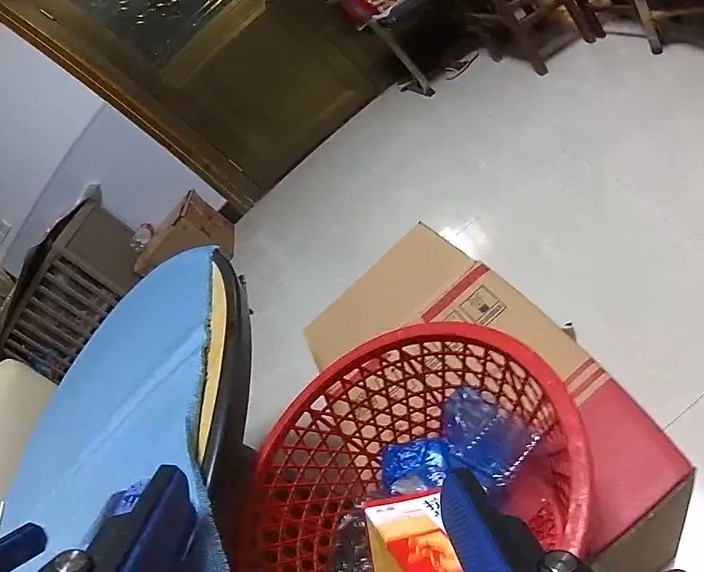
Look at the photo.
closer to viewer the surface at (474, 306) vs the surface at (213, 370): The surface at (213, 370)
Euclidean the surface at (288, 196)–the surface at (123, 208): 106 centimeters
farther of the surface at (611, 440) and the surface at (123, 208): The surface at (123, 208)
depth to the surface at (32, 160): 217 centimeters
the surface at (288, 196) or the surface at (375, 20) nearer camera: The surface at (375, 20)
